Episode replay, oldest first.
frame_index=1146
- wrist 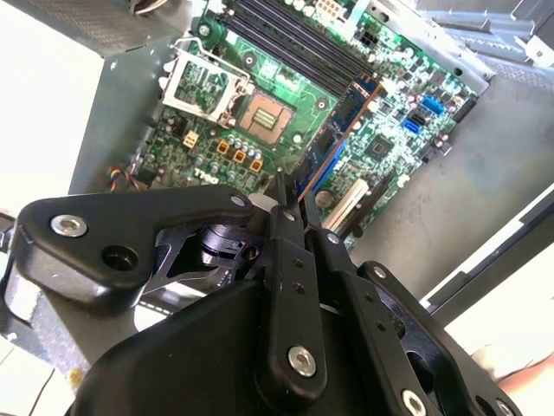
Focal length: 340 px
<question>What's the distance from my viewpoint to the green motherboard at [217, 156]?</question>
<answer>34.2 centimetres.</answer>
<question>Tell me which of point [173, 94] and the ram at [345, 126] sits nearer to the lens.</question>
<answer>The ram at [345, 126].</answer>
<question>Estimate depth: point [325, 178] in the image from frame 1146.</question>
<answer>34.6 centimetres.</answer>
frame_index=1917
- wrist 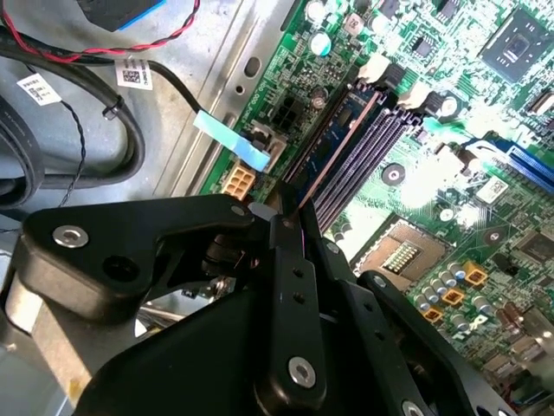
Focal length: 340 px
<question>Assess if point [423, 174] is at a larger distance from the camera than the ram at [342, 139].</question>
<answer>Yes.</answer>
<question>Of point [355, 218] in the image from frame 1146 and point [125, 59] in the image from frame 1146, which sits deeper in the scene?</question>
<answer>Point [355, 218] in the image from frame 1146.</answer>
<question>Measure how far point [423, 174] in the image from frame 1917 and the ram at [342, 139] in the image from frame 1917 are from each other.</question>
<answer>6.4 centimetres.</answer>
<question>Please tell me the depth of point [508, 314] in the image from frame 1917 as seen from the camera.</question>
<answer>22.1 centimetres.</answer>
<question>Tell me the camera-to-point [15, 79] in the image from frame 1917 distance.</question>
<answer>15.6 centimetres.</answer>
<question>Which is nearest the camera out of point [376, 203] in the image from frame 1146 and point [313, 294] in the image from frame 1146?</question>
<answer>Point [313, 294] in the image from frame 1146.</answer>
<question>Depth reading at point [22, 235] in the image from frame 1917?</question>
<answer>6.4 centimetres.</answer>
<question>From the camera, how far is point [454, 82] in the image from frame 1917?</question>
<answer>15.0 centimetres.</answer>
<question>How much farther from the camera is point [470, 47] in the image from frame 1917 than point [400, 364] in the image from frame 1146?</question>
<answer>7.1 centimetres.</answer>
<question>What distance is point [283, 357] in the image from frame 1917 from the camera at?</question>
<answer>6.1 centimetres.</answer>
